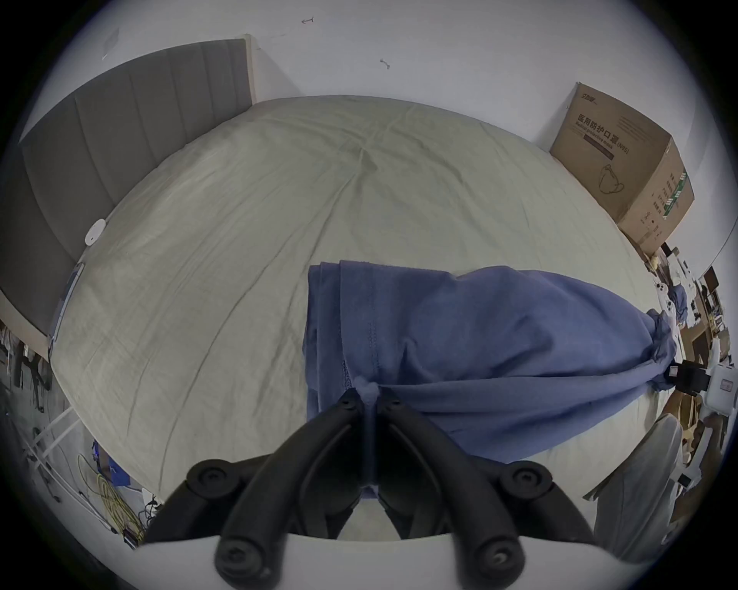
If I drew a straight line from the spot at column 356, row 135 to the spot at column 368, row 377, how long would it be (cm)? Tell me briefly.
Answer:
roughly 41.5cm
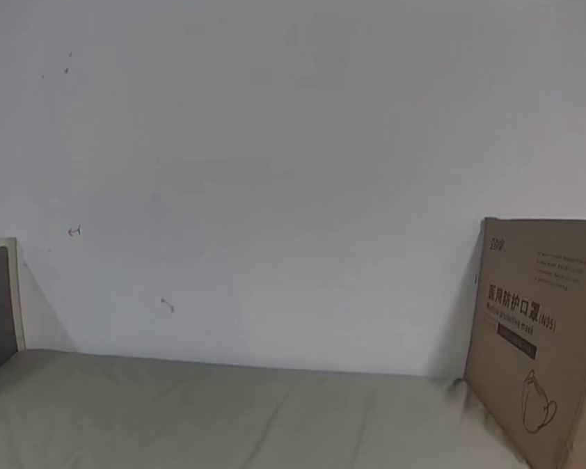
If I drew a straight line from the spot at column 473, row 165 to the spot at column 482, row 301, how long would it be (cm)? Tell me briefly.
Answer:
roughly 40.1cm
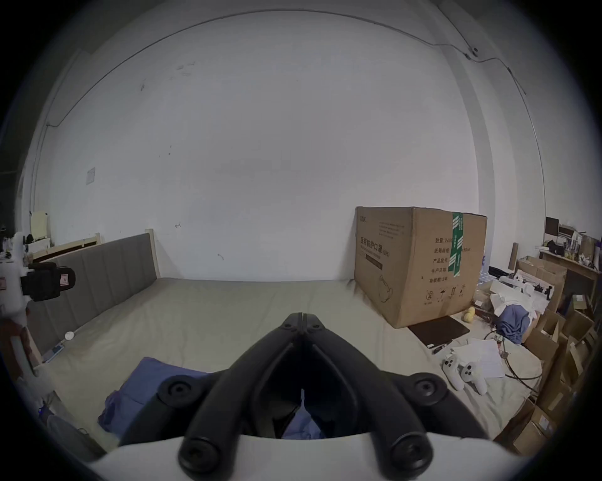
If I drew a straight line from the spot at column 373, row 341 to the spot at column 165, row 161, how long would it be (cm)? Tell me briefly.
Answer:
roughly 168.4cm
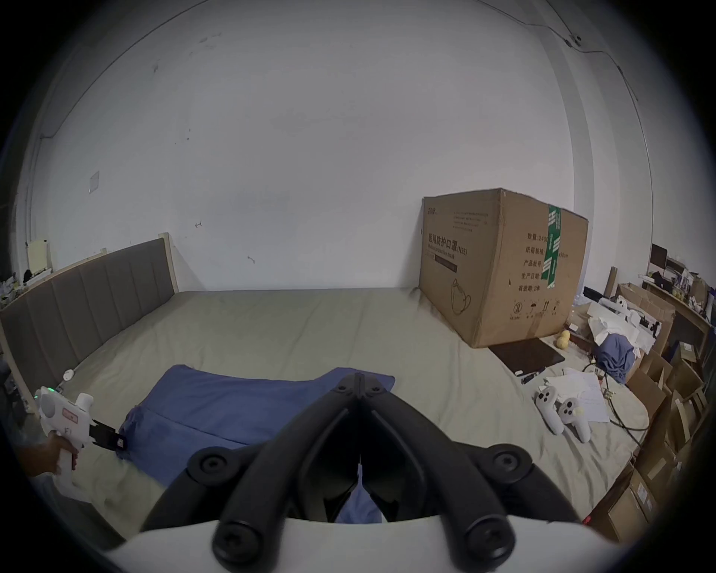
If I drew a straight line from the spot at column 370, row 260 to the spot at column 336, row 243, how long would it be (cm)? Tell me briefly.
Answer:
roughly 20.0cm
